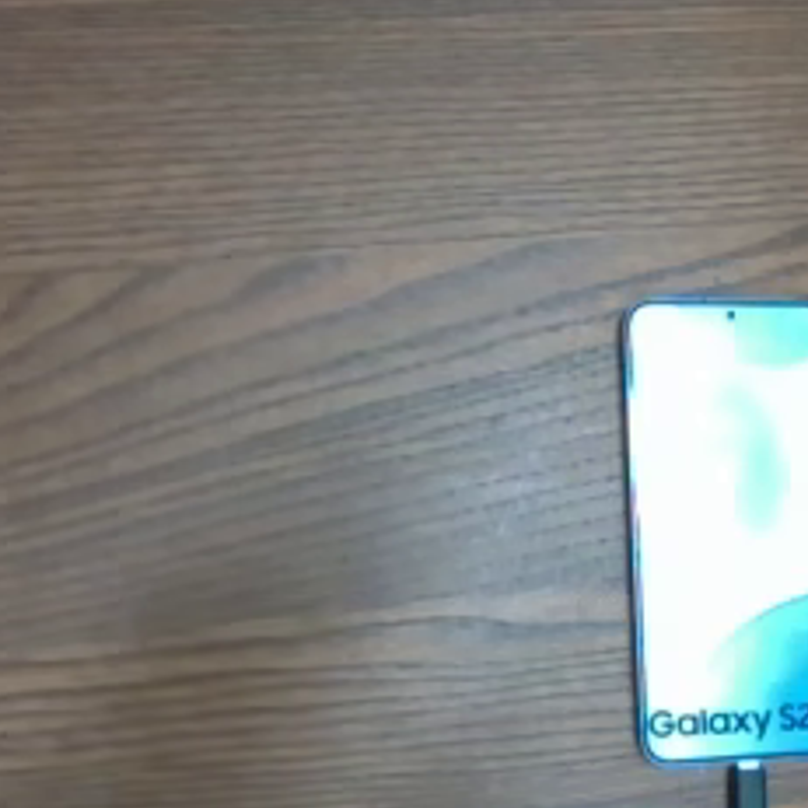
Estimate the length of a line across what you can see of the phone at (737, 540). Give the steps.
Actual size ≈ 15.8 cm
Edges: (728, 302), (747, 756)
Size in the image = √((747 − 728)² + (756 − 302)²) = 454 px
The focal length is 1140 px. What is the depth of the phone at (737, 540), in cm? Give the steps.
Depth = focal length × actual size ÷ size in the image = 1140 × 15.8 ÷ 454 = 39.7 cm
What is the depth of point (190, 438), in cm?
37.5
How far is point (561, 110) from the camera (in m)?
0.403
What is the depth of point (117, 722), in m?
0.365
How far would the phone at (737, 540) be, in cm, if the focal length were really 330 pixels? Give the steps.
Depth = focal length × actual size ÷ size in the image = 330 × 15.8 ÷ 454 = 11.5 cm
